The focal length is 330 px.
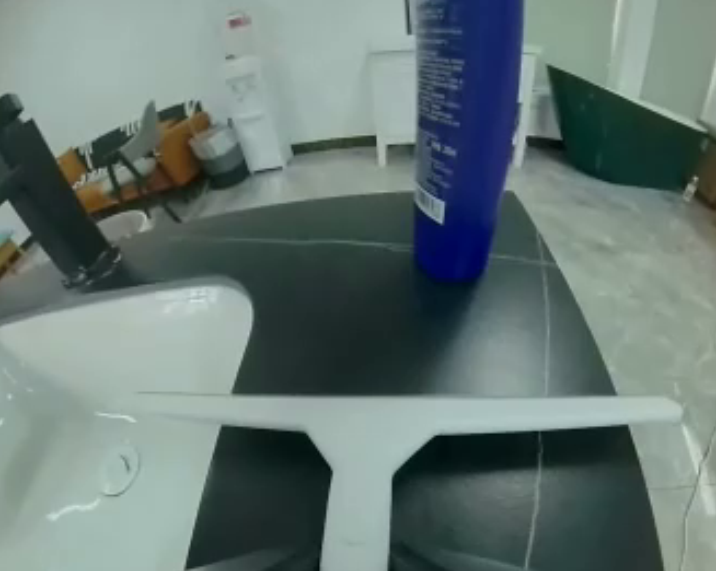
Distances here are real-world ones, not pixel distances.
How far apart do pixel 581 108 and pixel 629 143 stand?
1.232 ft

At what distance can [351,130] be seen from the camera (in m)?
2.623

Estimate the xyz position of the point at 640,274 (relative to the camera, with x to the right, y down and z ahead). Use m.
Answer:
(1.189, -0.120, 1.192)

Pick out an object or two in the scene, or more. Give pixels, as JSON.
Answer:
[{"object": "squeegee", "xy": [358, 469]}]

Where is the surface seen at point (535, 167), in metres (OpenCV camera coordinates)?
(1.157, -0.838, 2.116)

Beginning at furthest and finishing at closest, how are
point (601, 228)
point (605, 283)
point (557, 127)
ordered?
point (557, 127) → point (601, 228) → point (605, 283)

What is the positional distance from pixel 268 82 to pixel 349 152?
765mm

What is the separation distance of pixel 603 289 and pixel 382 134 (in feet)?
5.359

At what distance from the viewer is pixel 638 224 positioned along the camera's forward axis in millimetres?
1463

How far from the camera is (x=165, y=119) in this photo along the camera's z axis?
2585 mm

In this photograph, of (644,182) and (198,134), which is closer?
(644,182)

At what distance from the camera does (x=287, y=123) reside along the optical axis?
2580 millimetres

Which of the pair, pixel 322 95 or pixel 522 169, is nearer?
pixel 522 169

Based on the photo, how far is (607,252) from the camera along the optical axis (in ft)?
4.393

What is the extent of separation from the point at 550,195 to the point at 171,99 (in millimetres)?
2858

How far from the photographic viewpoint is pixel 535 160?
7.207ft

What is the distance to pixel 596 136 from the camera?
75.78 inches

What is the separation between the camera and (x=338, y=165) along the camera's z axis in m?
2.424
